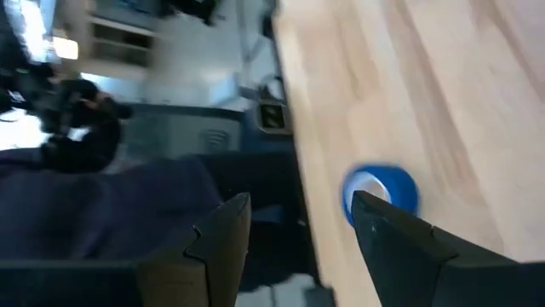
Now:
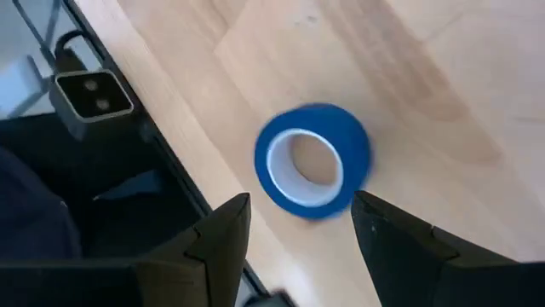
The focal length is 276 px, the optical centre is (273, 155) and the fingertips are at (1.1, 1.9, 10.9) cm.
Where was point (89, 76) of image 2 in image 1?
[273, 106]
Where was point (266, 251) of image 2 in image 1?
[334, 257]
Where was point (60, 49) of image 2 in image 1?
[264, 84]
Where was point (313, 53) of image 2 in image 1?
[401, 133]
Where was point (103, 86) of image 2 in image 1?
[277, 114]
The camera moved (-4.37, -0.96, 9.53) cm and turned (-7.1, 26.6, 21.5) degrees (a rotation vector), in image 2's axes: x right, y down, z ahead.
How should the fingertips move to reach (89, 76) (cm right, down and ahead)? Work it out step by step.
Same point in image 1: (273, 106)
Lens distortion: small, but the point shifts too little to triangulate reliably
Depth by eye: about 21.8 cm
Right of the camera: about -14.7 cm
Down from the camera: about -6.3 cm
Offset = (right, down, depth) - fingertips = (-14.7, -6.3, 21.8) - (1.1, 1.9, 10.9) = (-15.8, -8.2, 10.9) cm
Between the fingers? no
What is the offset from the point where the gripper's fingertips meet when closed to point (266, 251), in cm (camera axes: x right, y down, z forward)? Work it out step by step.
Same point in image 1: (334, 257)
Lens distortion: small
With the camera's turn undone = (334, 257) rotated by (7.1, -26.6, -21.5) degrees = (232, 214)
Parallax in y = 214 - 251 = -37 px
Pixels from centre = 214 - 155 = 59 px
Depth = (focal length * move down - pixels from centre * move ahead) / parallax = (276 * (-0.96) - 59 * 9.53) / (-37) = (-264.96 - 562.27) / (-37) = -827.23 / (-37) = 22.4 cm
Right of the camera = (x - centre x) * depth / focal length = (266 - 273) * 22.4 / 276 = -0.6 cm
Down from the camera = (y - centre y) * depth / focal length = (251 - 155) * 22.4 / 276 = 7.8 cm
Offset = (right, down, depth) - fingertips = (-0.6, 7.8, 22.4) - (1.1, 1.9, 10.9) = (-1.7, 5.9, 11.5) cm
Between the fingers? no
